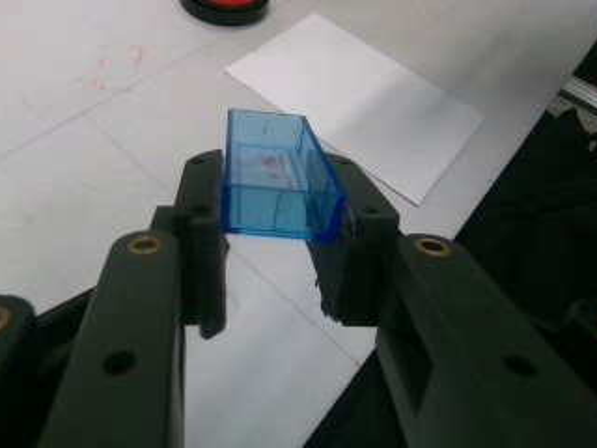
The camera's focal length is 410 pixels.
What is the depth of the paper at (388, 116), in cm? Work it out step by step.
Actual size ≈ 14.8 cm
Edge pixels: (275, 37), (450, 160)
Apparent size = √((450 - 275)² + (160 - 37)²) = 214 px
Distance from the camera = focal length · actual size / apparent size = 410 · 14.8 / 214 = 28.4 cm
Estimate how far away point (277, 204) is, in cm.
9.0
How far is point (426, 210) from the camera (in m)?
0.230
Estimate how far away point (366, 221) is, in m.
0.083
